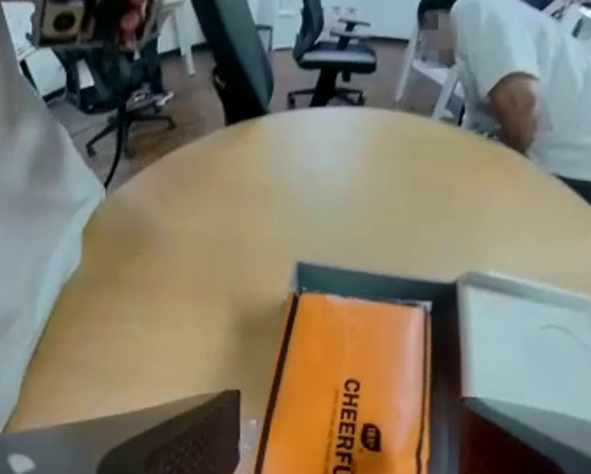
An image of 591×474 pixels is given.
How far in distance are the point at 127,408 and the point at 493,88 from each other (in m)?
0.796

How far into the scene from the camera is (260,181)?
0.398m

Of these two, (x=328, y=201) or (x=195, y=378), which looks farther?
(x=328, y=201)

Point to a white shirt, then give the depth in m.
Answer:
[551, 78], 0.374 m

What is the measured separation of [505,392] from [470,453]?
103 mm

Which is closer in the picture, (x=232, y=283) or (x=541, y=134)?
(x=232, y=283)

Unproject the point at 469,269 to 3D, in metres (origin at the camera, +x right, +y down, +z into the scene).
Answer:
(0.212, 0.036, 0.278)

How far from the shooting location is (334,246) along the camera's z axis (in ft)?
1.018

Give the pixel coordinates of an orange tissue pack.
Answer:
(341, 436)

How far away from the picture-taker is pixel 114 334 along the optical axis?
253mm

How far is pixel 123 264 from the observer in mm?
313

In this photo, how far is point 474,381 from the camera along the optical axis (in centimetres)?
12.1

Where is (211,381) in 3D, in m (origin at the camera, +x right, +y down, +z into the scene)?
(-0.080, 0.126, 0.218)

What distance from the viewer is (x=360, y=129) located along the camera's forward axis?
0.497 m

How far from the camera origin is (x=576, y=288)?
245 millimetres

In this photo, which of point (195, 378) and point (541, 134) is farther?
point (541, 134)

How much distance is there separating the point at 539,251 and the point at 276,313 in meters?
0.382

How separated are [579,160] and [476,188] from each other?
0.351 metres

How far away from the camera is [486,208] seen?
346 mm
